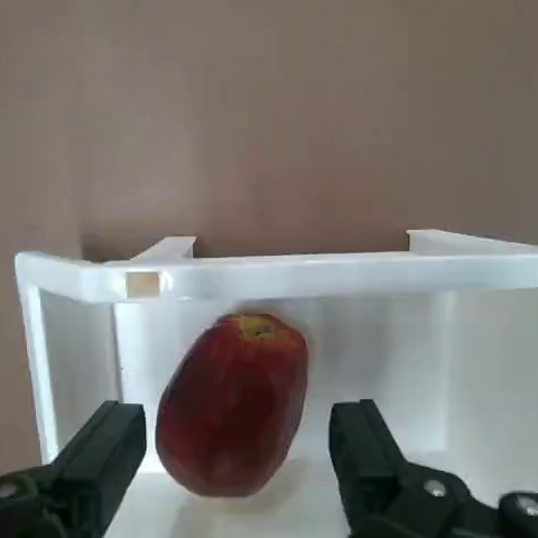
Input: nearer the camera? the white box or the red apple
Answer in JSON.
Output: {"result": "red apple"}
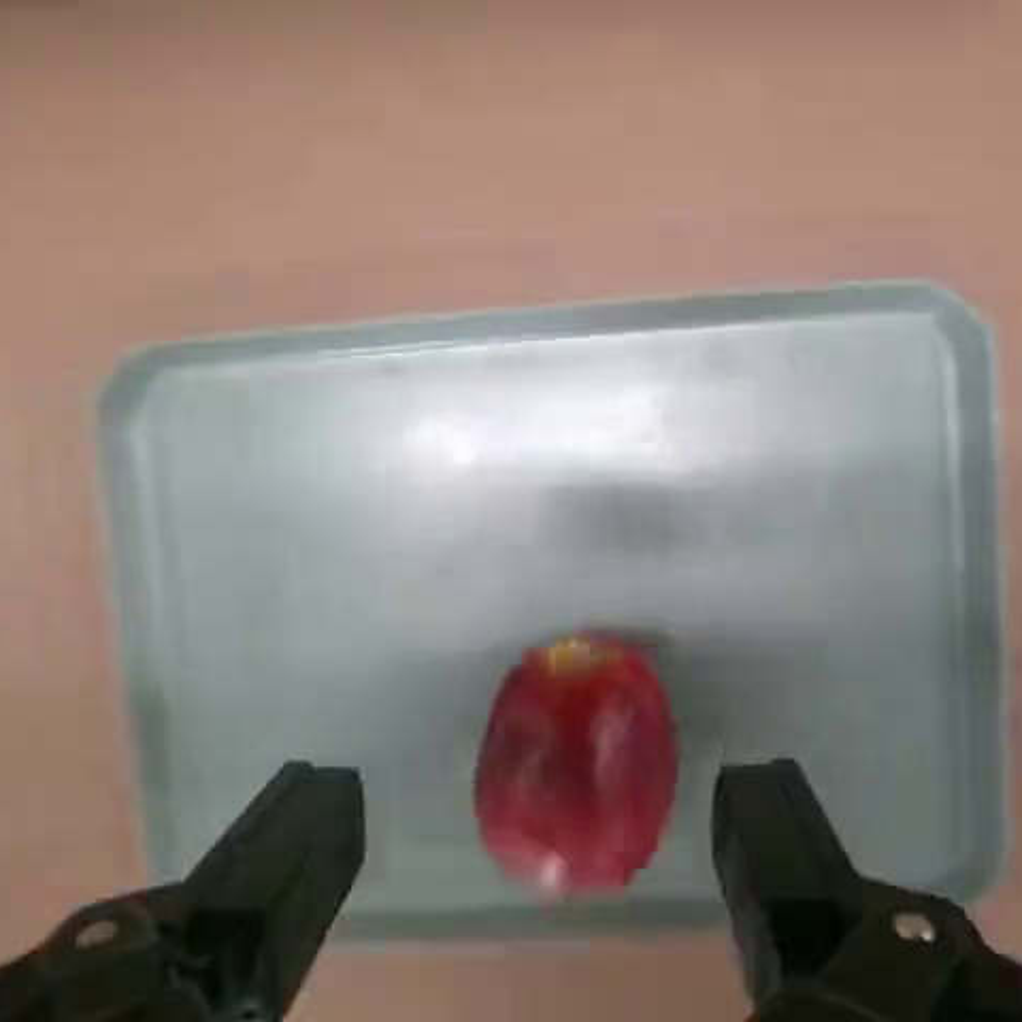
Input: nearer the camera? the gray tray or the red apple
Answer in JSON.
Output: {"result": "red apple"}
